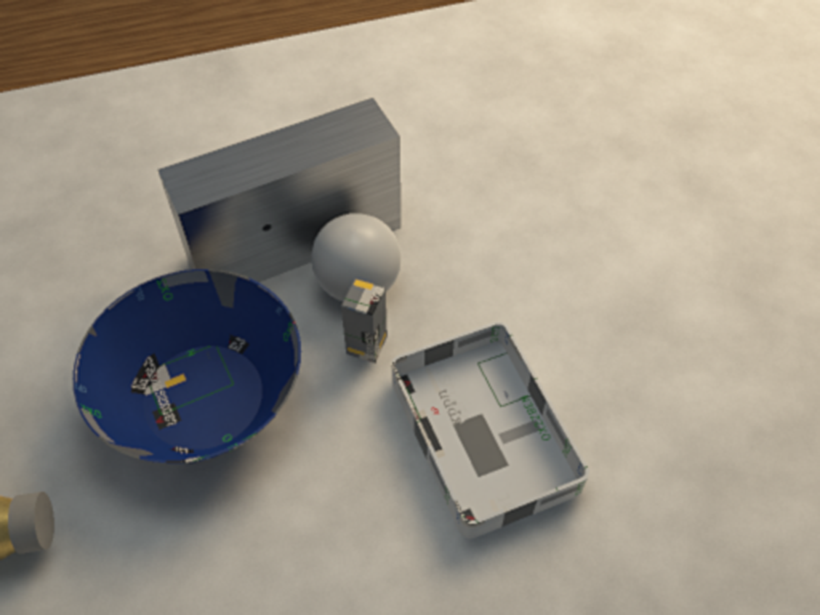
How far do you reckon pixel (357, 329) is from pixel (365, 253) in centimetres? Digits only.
5
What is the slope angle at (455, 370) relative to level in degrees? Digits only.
0
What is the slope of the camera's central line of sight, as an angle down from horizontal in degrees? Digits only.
55
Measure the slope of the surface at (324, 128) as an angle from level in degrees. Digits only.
0
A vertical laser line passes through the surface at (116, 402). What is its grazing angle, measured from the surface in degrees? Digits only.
34
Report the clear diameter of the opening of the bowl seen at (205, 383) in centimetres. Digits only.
12
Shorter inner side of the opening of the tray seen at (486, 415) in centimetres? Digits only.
7
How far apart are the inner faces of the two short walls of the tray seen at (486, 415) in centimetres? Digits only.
11
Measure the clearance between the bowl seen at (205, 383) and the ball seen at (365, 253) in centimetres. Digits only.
3
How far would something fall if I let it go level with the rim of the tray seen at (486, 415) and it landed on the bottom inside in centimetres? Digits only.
2
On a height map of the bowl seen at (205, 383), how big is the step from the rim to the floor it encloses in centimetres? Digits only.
4
